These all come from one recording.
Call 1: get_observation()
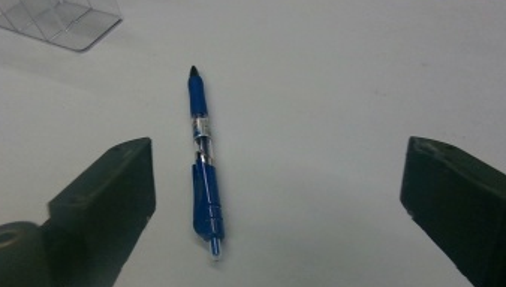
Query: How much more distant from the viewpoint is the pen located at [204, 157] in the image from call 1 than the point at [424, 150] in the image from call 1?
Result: around 4.4 inches
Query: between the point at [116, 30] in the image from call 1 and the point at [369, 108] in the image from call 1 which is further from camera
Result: the point at [116, 30] in the image from call 1
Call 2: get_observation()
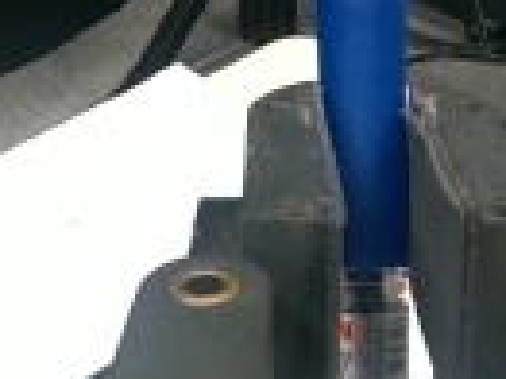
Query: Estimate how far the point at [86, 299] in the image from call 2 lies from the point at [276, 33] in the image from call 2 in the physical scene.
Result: around 46.1 inches
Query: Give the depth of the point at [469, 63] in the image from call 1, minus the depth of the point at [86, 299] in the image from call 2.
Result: -3.4 inches
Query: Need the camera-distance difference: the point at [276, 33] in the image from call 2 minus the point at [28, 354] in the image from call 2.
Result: around 44.8 inches
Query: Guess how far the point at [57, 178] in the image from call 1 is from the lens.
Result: around 8.1 inches
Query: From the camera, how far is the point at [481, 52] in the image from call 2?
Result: around 58.6 inches
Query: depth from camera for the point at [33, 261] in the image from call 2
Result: around 13.7 inches
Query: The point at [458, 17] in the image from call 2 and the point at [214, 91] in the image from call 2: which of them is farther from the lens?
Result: the point at [458, 17] in the image from call 2
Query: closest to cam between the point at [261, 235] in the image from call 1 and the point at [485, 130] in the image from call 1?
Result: the point at [261, 235] in the image from call 1
